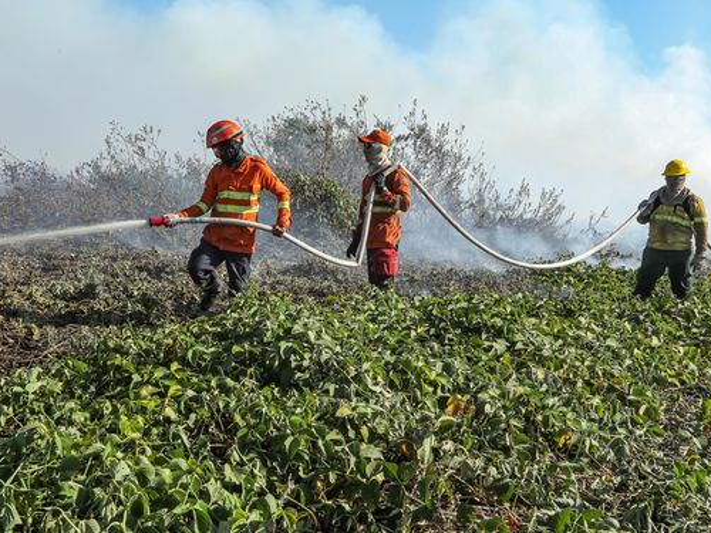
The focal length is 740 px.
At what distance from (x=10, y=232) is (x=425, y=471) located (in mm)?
10126

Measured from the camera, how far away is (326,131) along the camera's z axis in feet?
40.3

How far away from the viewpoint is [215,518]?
2204mm

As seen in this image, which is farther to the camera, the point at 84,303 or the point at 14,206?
the point at 14,206

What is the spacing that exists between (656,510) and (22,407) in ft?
8.51

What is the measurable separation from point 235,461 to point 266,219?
902 centimetres

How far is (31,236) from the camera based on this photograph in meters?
4.48

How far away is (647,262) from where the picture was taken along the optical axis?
24.1 ft

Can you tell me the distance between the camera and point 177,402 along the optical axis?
124 inches

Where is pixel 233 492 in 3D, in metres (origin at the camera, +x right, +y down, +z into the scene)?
(-0.41, 0.77, 2.51)

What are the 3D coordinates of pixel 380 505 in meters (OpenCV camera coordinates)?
(0.09, 0.84, 2.61)

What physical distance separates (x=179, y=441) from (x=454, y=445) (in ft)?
3.49

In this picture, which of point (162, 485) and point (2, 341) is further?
point (2, 341)

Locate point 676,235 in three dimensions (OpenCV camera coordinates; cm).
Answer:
(303, -30, 715)

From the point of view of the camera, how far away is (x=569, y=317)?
19.5ft

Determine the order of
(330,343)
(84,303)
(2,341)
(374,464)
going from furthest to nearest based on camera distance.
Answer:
(84,303) > (2,341) > (330,343) > (374,464)

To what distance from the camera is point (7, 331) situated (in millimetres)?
4783

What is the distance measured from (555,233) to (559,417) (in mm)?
13156

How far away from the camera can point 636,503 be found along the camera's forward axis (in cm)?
292

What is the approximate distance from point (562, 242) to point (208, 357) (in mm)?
13312

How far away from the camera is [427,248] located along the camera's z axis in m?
13.1

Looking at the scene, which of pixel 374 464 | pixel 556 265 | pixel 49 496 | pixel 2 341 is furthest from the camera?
pixel 556 265

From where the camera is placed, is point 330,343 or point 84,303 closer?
point 330,343
